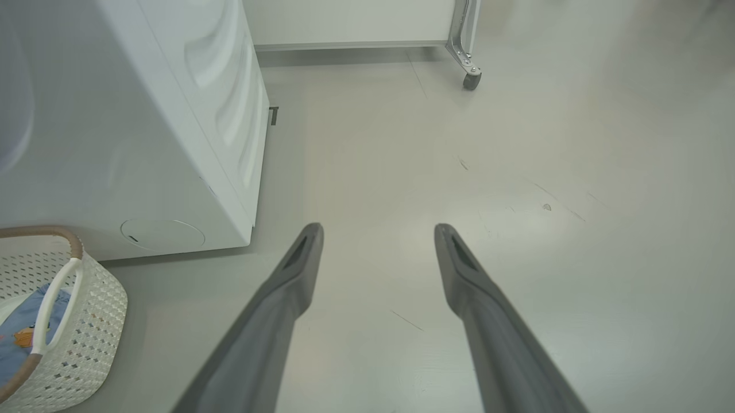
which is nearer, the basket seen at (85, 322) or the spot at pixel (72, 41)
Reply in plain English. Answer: Of the basket seen at (85, 322) and the spot at pixel (72, 41), the lower depth value goes to the spot at pixel (72, 41).
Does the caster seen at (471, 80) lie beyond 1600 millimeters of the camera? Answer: No
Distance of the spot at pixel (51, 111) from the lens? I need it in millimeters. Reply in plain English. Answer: The spot at pixel (51, 111) has a depth from the camera of 254 millimeters.
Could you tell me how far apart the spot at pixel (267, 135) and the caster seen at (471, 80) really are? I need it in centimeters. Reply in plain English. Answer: The straight-line distance between the spot at pixel (267, 135) and the caster seen at (471, 80) is 64.1 centimeters.
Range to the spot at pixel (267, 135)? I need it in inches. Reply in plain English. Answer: The range from the camera to the spot at pixel (267, 135) is 29.5 inches.
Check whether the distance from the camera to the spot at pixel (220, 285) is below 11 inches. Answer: No
